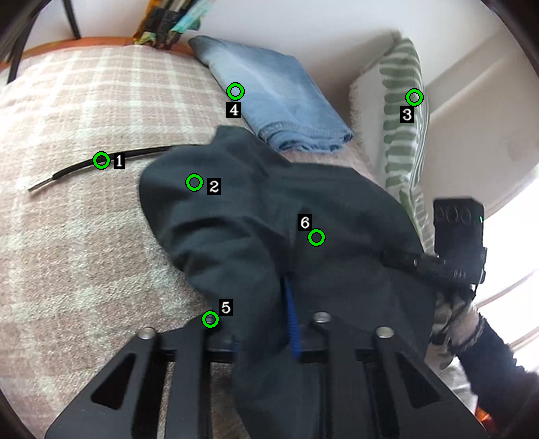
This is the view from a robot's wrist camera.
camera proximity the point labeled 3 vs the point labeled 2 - The point labeled 2
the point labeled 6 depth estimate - 142 mm
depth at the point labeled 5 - 80 mm
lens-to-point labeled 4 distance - 202 mm
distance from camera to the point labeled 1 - 90 mm
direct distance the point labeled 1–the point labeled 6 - 151 mm
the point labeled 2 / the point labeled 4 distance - 158 mm
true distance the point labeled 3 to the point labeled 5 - 659 mm
